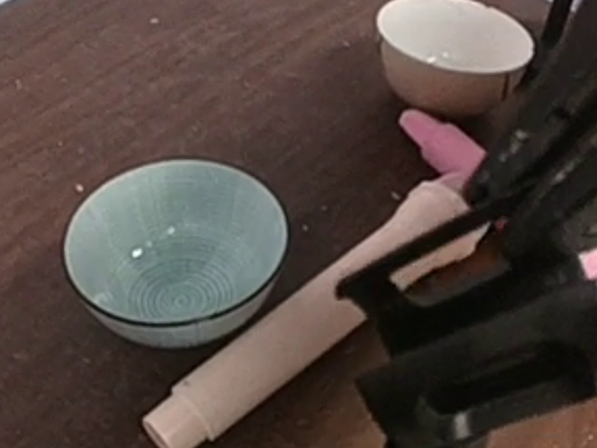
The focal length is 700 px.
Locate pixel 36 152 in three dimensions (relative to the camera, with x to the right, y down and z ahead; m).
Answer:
(-0.184, -0.053, 0.470)

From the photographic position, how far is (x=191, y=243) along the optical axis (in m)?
0.375

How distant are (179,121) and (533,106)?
40.5 cm

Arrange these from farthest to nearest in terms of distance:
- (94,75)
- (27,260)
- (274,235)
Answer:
(94,75) > (27,260) > (274,235)

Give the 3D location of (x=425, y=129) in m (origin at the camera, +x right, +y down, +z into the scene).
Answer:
(0.086, -0.065, 0.469)

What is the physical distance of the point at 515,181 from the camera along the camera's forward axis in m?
0.120

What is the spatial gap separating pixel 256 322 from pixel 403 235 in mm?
91

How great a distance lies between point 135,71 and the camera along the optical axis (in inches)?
21.47

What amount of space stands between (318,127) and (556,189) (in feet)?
1.286

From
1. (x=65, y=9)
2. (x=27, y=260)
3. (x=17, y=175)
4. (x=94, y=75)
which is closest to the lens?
(x=27, y=260)

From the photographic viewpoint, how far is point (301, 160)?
47.1cm

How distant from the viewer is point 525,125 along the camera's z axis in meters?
0.117

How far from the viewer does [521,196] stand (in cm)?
12.0

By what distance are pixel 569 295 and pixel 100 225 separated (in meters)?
0.286

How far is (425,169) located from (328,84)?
118mm

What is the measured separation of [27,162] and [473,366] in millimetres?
409

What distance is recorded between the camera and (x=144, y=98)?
51.8 cm

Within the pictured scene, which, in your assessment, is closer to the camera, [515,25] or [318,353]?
[318,353]

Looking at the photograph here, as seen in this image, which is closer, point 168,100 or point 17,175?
point 17,175

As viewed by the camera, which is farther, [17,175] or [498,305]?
[17,175]

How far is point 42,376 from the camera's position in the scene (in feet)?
1.119

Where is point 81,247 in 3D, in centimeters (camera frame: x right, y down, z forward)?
(-10.9, 1.0, 34.1)

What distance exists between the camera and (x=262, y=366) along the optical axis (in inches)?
12.65
